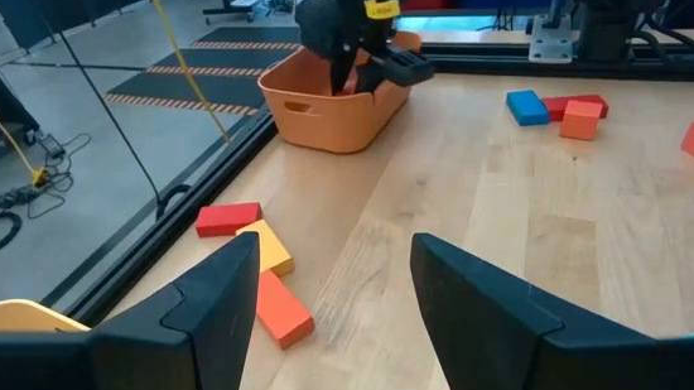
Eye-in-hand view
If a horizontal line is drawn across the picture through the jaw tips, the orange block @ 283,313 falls below it.
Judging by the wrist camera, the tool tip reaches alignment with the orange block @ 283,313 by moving down.
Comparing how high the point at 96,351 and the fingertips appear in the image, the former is lower.
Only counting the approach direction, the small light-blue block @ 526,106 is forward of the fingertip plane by 37 cm.
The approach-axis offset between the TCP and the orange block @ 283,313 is 15 cm.
